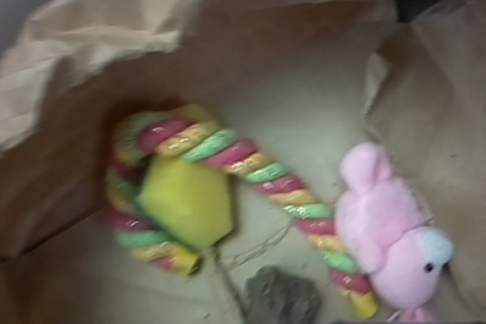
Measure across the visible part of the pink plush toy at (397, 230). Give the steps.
Real size ~ 3.8 cm
Edges: (355, 258), (422, 215)
Size in the image = sqrt((422 - 355)**2 + (258 - 215)**2) = 80 px
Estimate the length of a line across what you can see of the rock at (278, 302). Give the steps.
Real size ~ 3.8 cm
Edges: (247, 291), (315, 316)
Size in the image = sqrt((315 - 247)**2 + (316 - 291)**2) = 72 px
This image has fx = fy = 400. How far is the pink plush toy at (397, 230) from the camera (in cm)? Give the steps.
Distance = focal length * real size / size in the image = 400 * 3.8 / 80 = 19.0 cm
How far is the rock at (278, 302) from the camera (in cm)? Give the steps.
Distance = focal length * real size / size in the image = 400 * 3.8 / 72 = 21.1 cm
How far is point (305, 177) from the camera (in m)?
0.218
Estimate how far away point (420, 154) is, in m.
0.211
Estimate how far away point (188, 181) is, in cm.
17.9
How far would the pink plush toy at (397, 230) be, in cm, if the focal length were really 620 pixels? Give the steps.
Distance = focal length * real size / size in the image = 620 * 3.8 / 80 = 29.4 cm
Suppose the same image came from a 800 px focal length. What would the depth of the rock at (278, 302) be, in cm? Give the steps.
Distance = focal length * real size / size in the image = 800 * 3.8 / 72 = 42.2 cm
